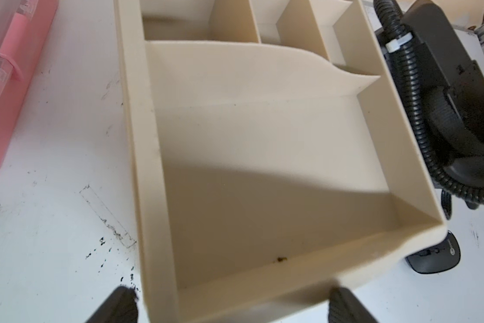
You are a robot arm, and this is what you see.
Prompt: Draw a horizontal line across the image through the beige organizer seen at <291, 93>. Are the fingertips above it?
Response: no

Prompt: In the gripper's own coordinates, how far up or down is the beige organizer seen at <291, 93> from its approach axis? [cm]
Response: up by 3.3 cm

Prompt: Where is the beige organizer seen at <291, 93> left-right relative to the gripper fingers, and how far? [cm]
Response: right by 3.4 cm

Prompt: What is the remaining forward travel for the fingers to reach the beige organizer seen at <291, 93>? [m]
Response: approximately 0.100 m

